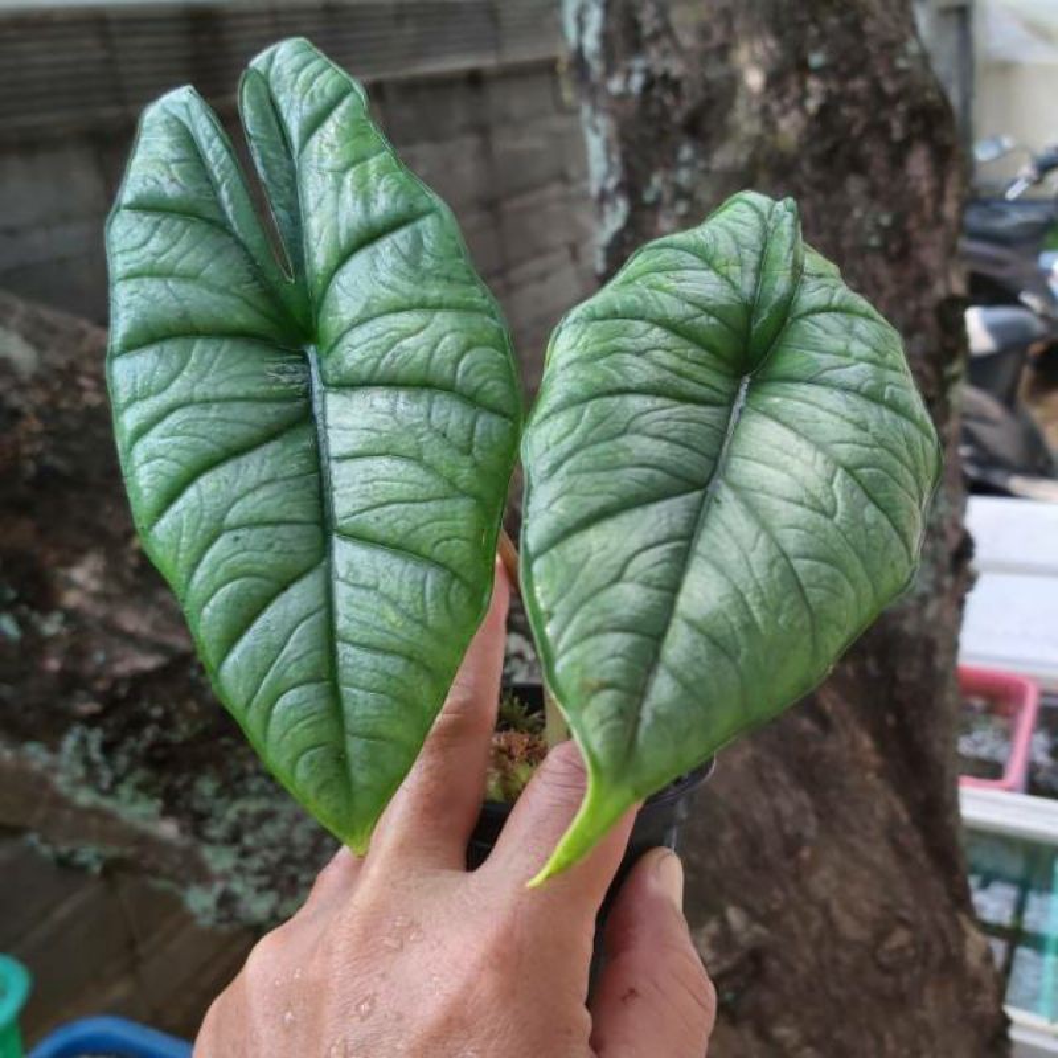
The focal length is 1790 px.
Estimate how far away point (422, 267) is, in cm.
44.4
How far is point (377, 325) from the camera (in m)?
0.44
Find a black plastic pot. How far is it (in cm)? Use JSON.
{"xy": [642, 836], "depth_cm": 53.6}
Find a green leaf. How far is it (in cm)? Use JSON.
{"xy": [312, 423], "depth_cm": 44.9}
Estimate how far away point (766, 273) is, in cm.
45.7
